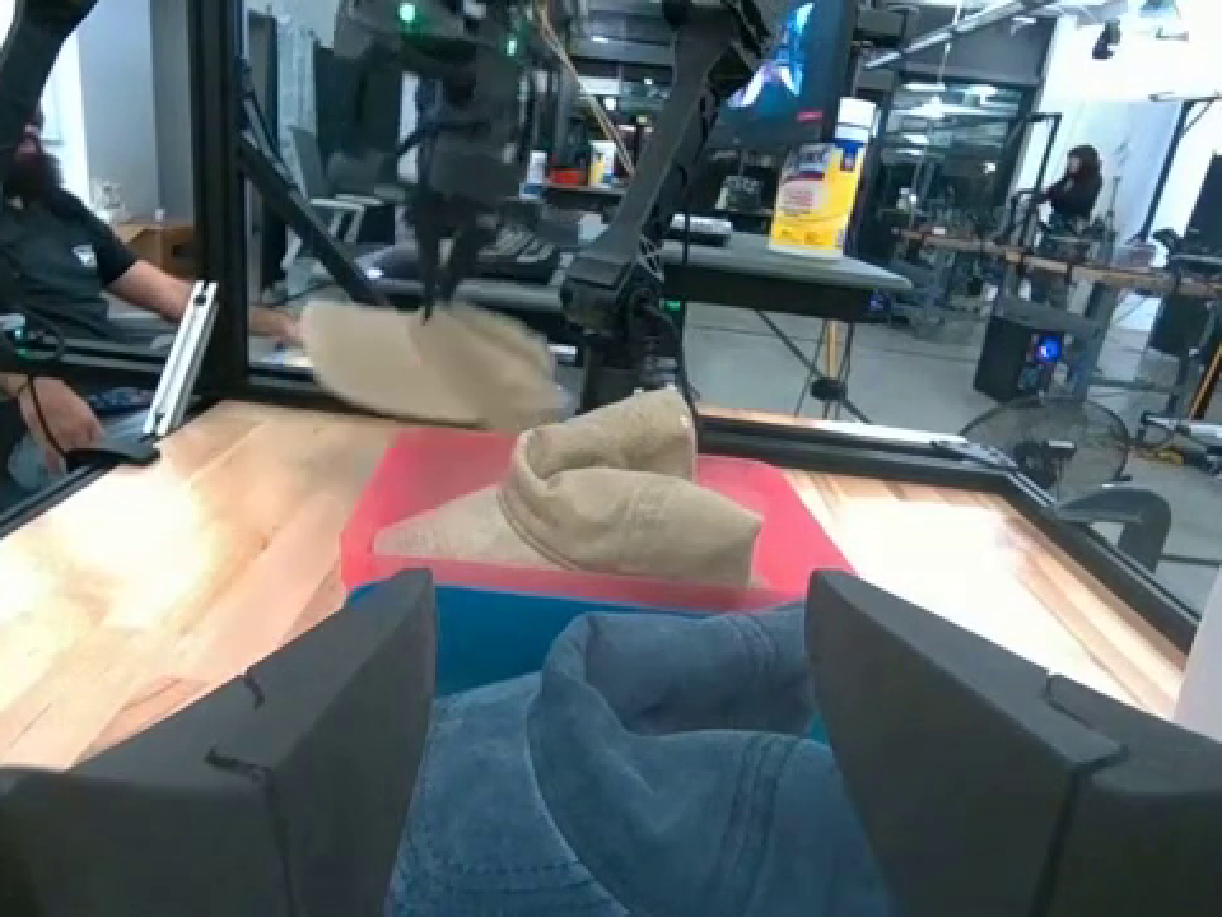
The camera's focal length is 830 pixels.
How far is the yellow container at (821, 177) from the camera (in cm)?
114.6
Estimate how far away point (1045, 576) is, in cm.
59.4
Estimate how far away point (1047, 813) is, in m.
0.063
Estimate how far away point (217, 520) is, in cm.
53.9
